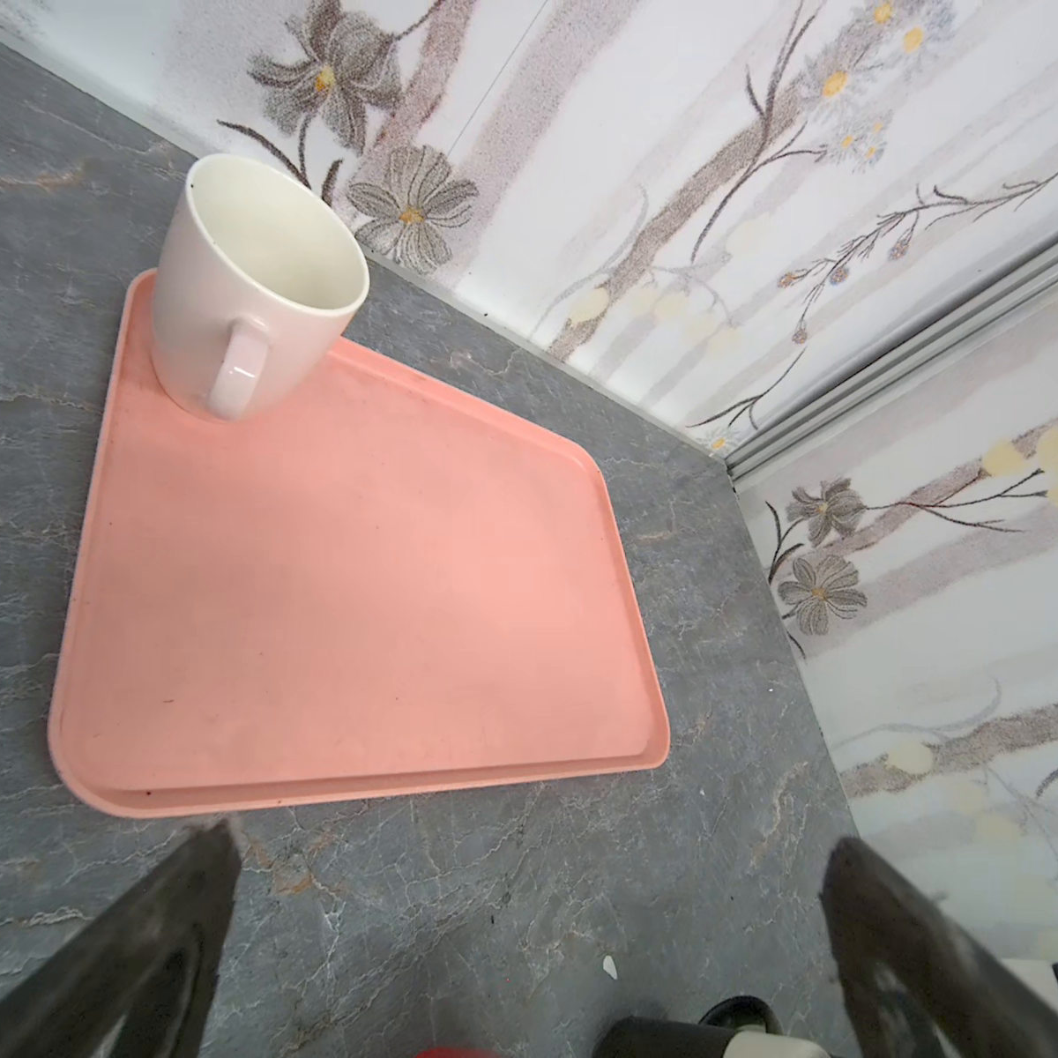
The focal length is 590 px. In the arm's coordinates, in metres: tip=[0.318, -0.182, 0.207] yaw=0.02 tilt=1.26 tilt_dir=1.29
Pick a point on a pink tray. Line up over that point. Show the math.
Pink tray: pixel (353, 607)
Spot straight below the gripper: (144, 961)
Offset right in the image ≈ 0.048 m
Offset up in the image ≈ 0.150 m
Image right, in the arm's axes = (cos(yaw), sin(yaw)) = (cos(0.02), sin(0.02)) = (1.000, 0.020)
Image up, in the arm's axes = (-sin(yaw), cos(yaw)) = (-0.020, 1.000)
Move = offset right × image right + offset up × image up = 0.048 × (1.000, 0.020) + 0.150 × (-0.020, 1.000) = (0.045, 0.151) m
Target = tip + move = (0.318, -0.182) + (0.045, 0.151) = (0.363, -0.031) m
Length of the move = √(0.045² + 0.151²) = 0.158 m
Lined up already (within 0.02 m)? 0.158 ≥ 0.02, so no
